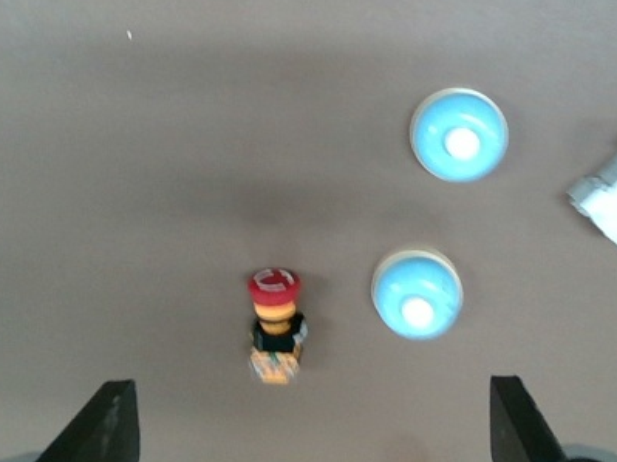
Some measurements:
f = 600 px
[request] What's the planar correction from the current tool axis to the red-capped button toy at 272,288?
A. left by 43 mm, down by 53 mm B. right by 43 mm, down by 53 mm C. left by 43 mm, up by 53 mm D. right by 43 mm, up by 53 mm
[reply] A. left by 43 mm, down by 53 mm
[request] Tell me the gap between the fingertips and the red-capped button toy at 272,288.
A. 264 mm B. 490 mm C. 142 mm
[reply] A. 264 mm
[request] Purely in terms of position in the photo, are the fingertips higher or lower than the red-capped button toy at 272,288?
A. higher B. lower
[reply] B. lower
